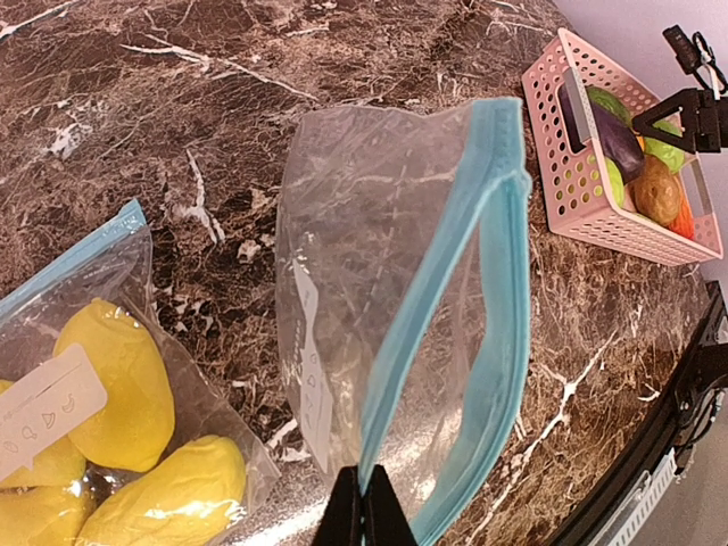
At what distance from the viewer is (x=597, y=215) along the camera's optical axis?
0.275 m

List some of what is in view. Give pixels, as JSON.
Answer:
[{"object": "clear zip-top bag", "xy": [387, 286]}]

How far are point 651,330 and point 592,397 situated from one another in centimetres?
14.8

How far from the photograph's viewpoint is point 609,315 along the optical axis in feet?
1.121

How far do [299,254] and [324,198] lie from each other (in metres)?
0.045

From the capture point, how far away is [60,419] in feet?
0.428

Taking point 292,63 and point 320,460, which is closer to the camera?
point 320,460

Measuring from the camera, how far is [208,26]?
26.5cm

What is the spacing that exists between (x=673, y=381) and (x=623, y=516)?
187 millimetres

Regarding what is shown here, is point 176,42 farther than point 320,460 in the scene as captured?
Yes

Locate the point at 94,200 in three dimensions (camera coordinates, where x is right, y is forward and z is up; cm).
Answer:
(-16.8, 21.1, 4.8)

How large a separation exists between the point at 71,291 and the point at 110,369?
0.084 m

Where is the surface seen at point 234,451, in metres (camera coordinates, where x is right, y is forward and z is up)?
(-0.061, 0.178, -0.089)

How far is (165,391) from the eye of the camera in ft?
0.551

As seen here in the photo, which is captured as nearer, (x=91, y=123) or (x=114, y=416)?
(x=114, y=416)

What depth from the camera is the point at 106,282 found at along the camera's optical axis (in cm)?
20.1

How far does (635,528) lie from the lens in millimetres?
301

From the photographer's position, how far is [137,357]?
160mm
